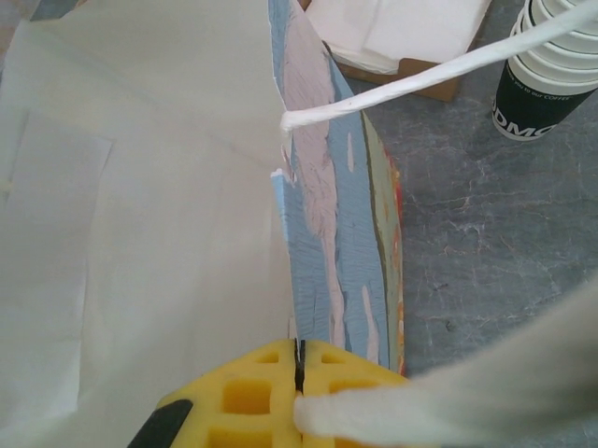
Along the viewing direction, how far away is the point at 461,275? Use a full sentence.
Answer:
The range from the camera to the point at 461,275 is 0.360 m.
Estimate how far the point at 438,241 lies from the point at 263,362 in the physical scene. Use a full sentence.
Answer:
The 3D distance between the point at 263,362 and the point at 438,241 comes to 0.331 m.
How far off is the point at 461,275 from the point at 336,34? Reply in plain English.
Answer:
Straight-line distance, the point at 336,34 to the point at 461,275: 0.304 m.
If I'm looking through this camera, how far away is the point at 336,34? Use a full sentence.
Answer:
The point at 336,34 is at a depth of 0.425 m.
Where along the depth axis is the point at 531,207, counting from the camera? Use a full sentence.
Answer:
In camera coordinates, the point at 531,207 has a depth of 0.365 m.
